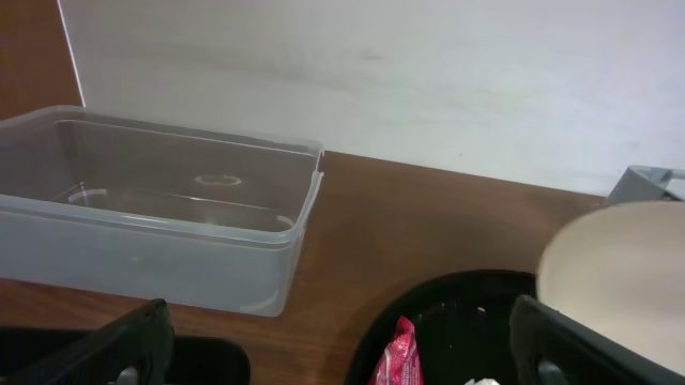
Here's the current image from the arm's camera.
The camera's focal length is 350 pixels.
Operator: Would the gripper have to move left or right to meet the round black tray at pixel column 457, row 306?
Robot: Right
Operator: Would the gripper have to move left or right to meet the red snack wrapper?
Robot: Right
Operator: Would moving the gripper 40 centimetres in its pointing direction leave it still before the round black tray at pixel column 457, row 306?
Robot: No
Operator: What is the depth gap between the gripper fingertips and the red snack wrapper, along the approach direction only, in centimetres? Roughly is fine. Don't use digits.
Robot: Nine centimetres
Operator: Which direction, up or down in its own view, must the hand go to point right at the red snack wrapper?
Robot: Down
